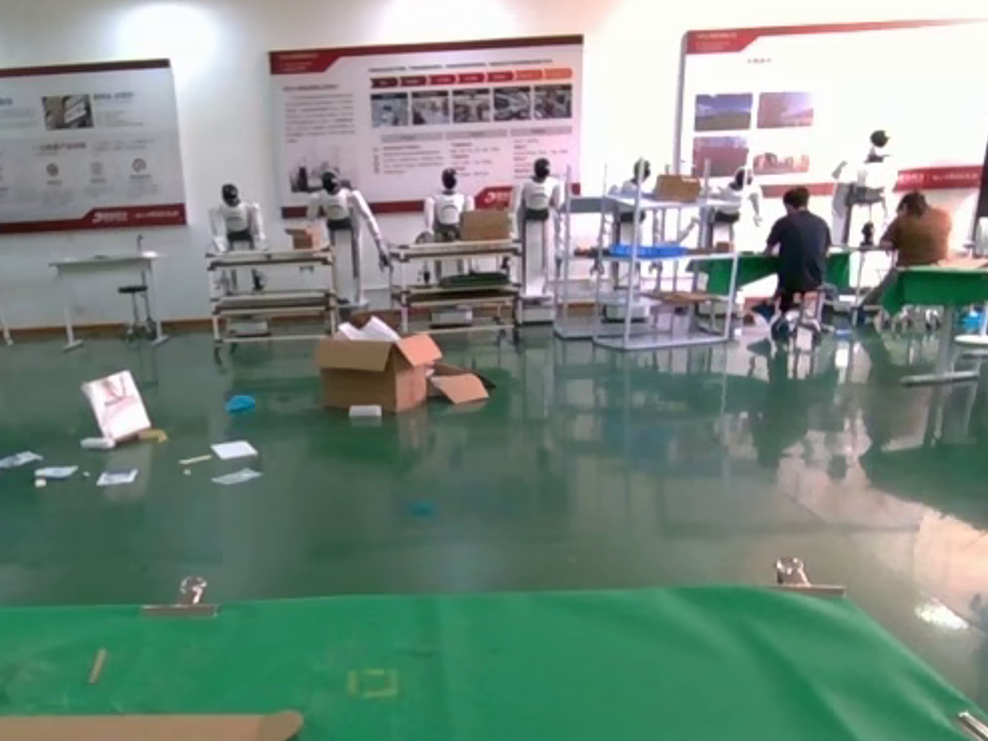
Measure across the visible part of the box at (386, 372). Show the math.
Physical span: about 58.6 cm
Edges: (322, 374), (424, 372)
Apparent span = sqrt((424 - 322)^2 + (374 - 372)^2) = 102 px
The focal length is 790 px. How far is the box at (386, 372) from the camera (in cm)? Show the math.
Distance from the camera = focal length * physical span / apparent span = 790 * 58.6 / 102 = 453.9 cm
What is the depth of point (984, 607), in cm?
248.9
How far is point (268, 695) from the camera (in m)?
0.621
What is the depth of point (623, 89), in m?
6.796
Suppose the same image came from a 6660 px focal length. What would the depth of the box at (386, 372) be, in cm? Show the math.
Distance from the camera = focal length * physical span / apparent span = 6660 * 58.6 / 102 = 3826.2 cm
